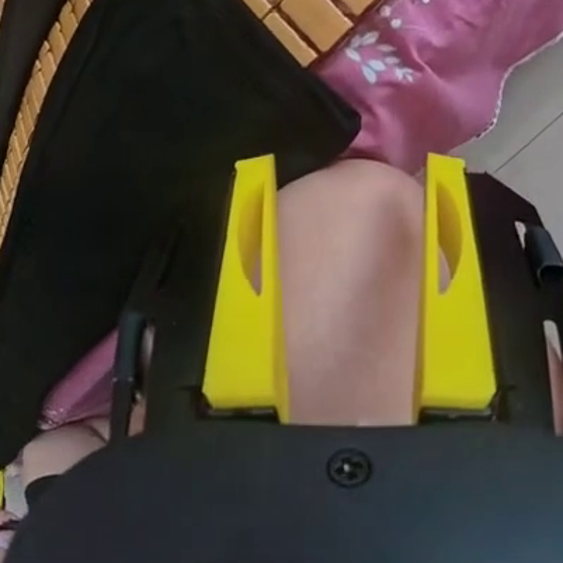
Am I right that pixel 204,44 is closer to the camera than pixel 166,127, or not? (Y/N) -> Y.
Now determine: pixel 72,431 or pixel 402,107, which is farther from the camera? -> pixel 72,431
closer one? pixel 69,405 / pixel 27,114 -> pixel 27,114
